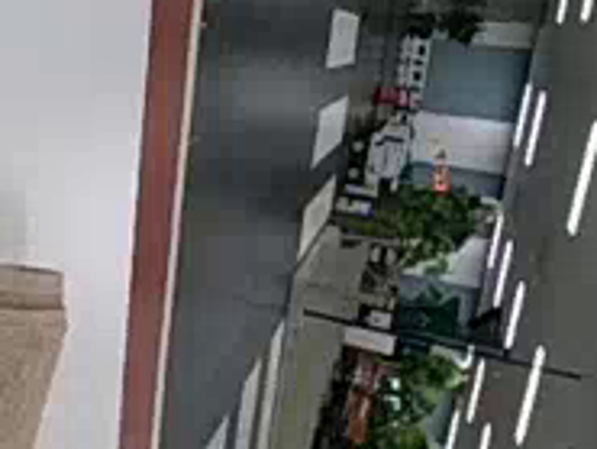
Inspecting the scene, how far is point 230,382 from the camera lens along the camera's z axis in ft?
16.509

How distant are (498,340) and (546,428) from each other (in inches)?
76.44

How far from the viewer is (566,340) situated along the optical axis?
26.522ft

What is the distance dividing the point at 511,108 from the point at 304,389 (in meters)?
9.105

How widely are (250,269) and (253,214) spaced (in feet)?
1.348

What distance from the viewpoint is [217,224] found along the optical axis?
156.29 inches

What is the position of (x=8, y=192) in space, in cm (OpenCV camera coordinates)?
(-15.5, -1.7, 35.3)

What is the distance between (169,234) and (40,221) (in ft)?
9.393

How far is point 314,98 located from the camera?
640.4cm

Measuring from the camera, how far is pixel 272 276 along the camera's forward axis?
19.439ft

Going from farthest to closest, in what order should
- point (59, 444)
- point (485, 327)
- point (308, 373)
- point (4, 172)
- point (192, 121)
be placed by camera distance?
point (308, 373) > point (485, 327) > point (192, 121) > point (59, 444) > point (4, 172)

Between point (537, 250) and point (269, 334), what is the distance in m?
5.897

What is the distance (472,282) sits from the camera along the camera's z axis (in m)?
15.472

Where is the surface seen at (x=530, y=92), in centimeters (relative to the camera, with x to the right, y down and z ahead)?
(438.6, -258.3, 1452.0)

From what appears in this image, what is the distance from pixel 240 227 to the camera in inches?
176.55

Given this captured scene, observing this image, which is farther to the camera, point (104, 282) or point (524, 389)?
point (524, 389)

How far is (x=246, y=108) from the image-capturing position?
4146 mm

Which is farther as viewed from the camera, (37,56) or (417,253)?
(417,253)

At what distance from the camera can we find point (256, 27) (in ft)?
13.216

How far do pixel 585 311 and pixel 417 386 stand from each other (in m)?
6.955

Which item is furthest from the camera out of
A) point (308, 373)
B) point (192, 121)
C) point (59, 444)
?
point (308, 373)

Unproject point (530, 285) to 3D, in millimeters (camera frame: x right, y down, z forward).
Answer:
(3237, 865, 10843)

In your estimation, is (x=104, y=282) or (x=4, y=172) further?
(x=104, y=282)
